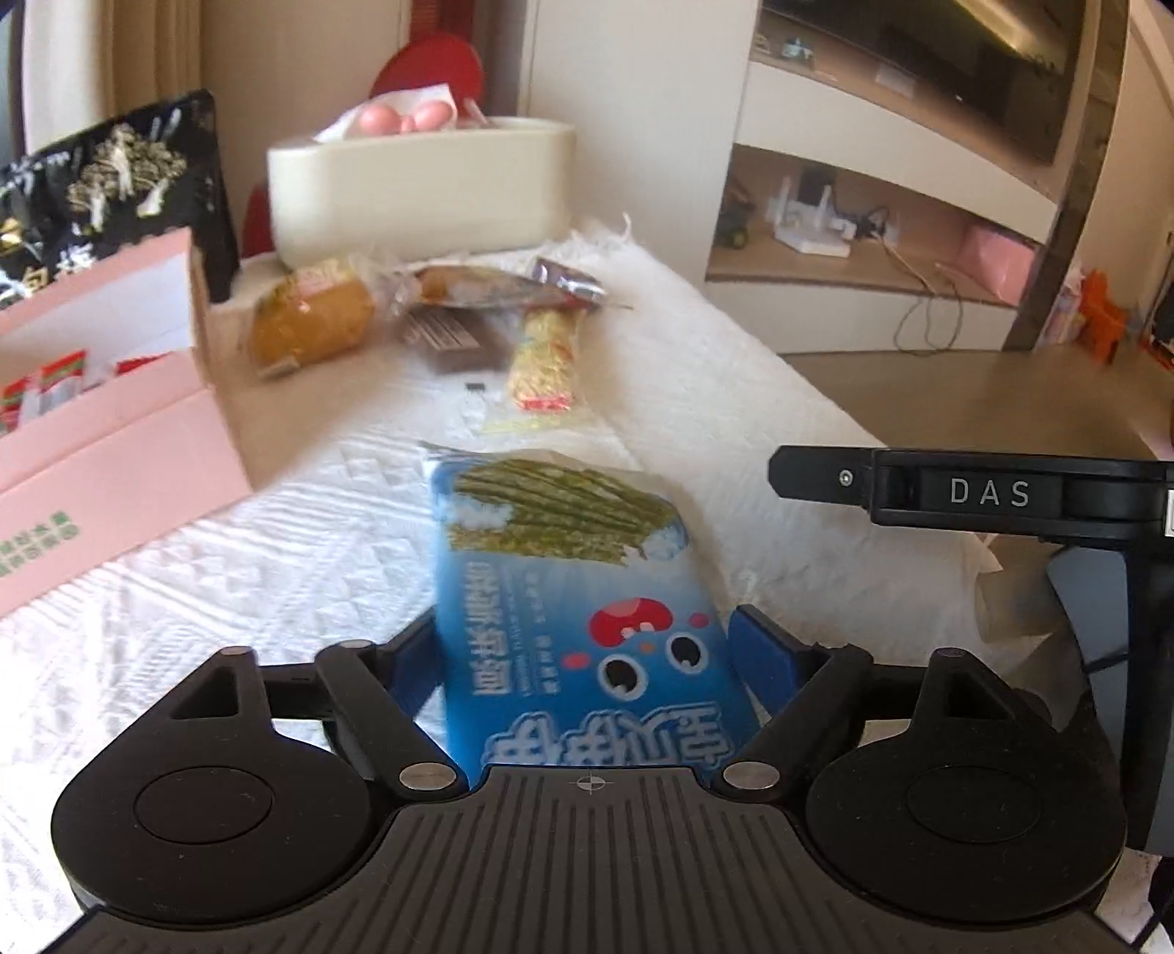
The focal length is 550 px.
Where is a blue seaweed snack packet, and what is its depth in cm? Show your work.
Pixel: (580, 630)
Edges: (436, 619), (713, 608)
Size in the image = sqrt((713 - 436)^2 + (619 - 608)^2) = 277 px
Actual size: about 7.0 cm
Distance = focal length * actual size / size in the image = 550 * 7.0 / 277 = 13.9 cm
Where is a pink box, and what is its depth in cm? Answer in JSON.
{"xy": [996, 260], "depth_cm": 159.9}
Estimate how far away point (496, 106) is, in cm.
85.6
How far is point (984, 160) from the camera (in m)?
1.141
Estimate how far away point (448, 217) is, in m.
0.353
